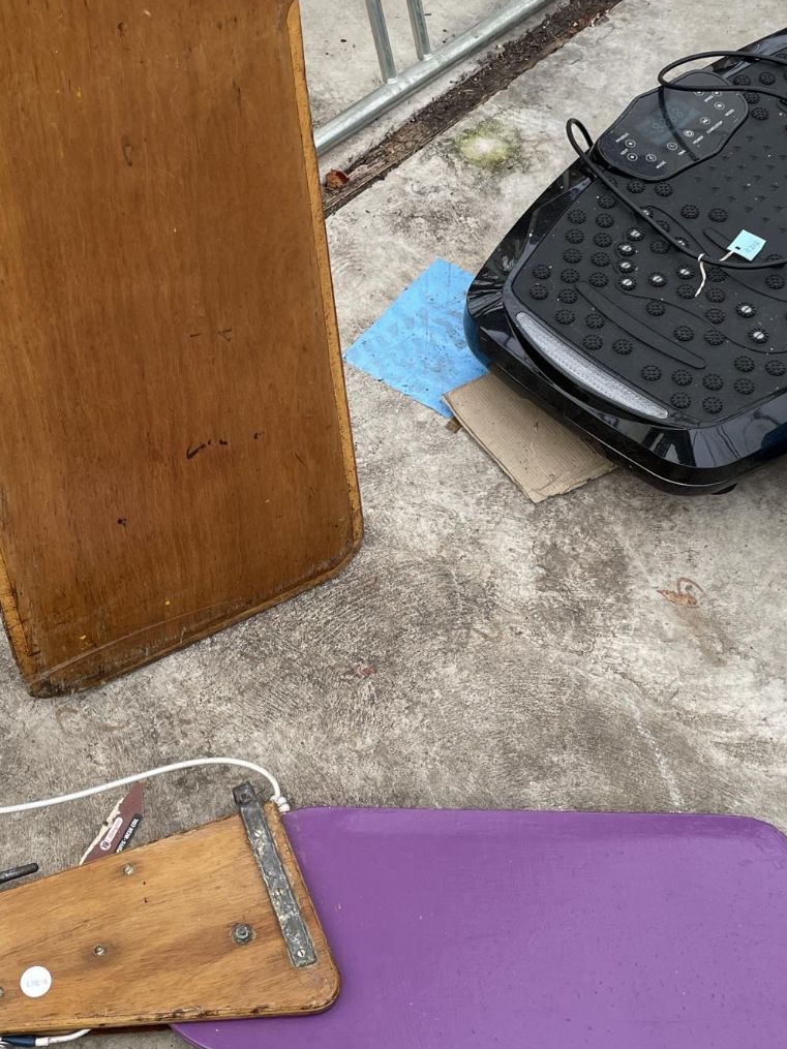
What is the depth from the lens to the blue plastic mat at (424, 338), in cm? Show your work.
Edge pixels: (466, 271), (376, 379)
Physical span across the view ≈ 24.9 cm
Apparent span = √((466 - 376)² + (379 - 271)²) = 141 px
Focal length ≈ 1260 px
Depth = focal length · physical span / apparent span = 1260 · 24.9 / 141 = 222.5 cm
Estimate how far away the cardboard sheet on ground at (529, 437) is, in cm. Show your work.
Edge pixels: (459, 386), (578, 486)
Physical span across the view ≈ 25.2 cm
Apparent span = √((578 - 459)² + (486 - 386)²) = 155 px
Depth = focal length · physical span / apparent span = 1260 · 25.2 / 155 = 204.9 cm
